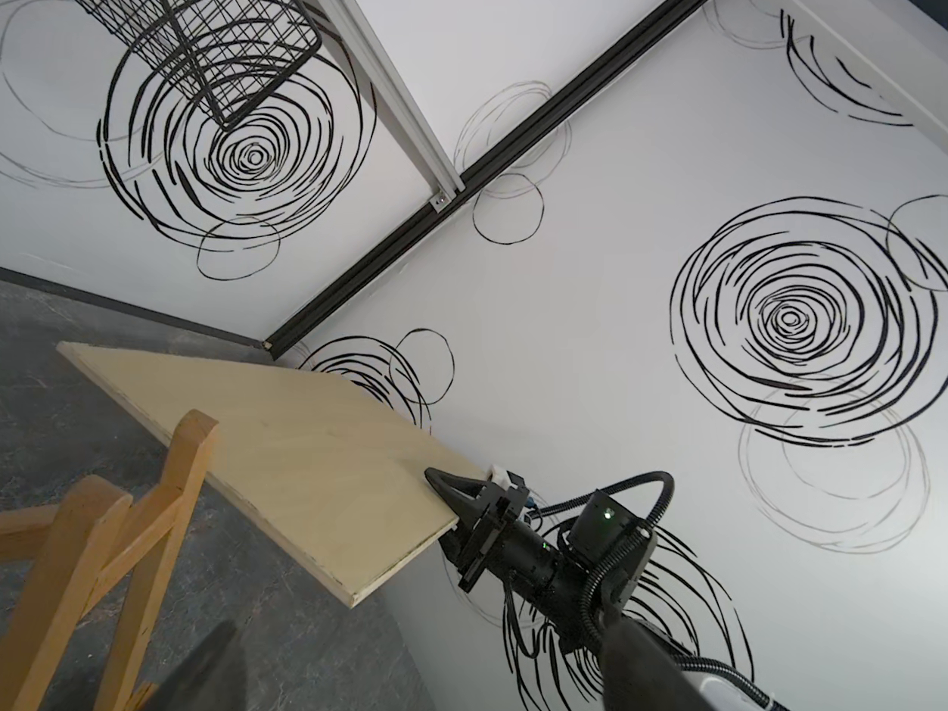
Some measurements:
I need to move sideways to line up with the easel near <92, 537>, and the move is 110 millimeters to the left.
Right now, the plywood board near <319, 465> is 354 millimeters from the gripper tips.
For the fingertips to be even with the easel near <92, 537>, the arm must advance 60 millimeters.
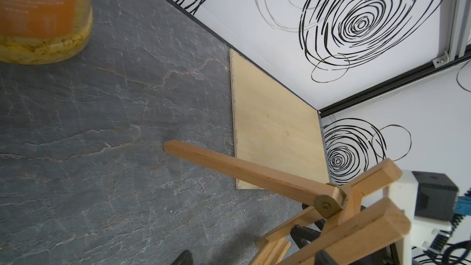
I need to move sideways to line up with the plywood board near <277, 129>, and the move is 59 millimeters to the right.
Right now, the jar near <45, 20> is 232 millimeters from the gripper tips.
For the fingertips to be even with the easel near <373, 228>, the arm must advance 7 millimeters.
